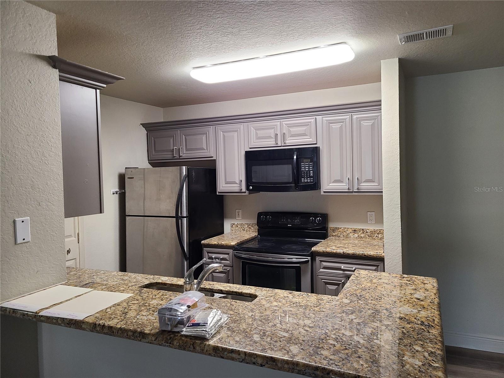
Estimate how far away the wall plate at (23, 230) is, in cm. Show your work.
Endpoints: (21, 217), (23, 243)
Actual span ≈ 11.9 cm
Span in pixels = √((23 − 21)² + (243 − 217)²) = 26 px
Focal length ≈ 380 px
Distance = focal length × actual span ÷ span in pixels = 380 × 11.9 ÷ 26 = 173.9 cm
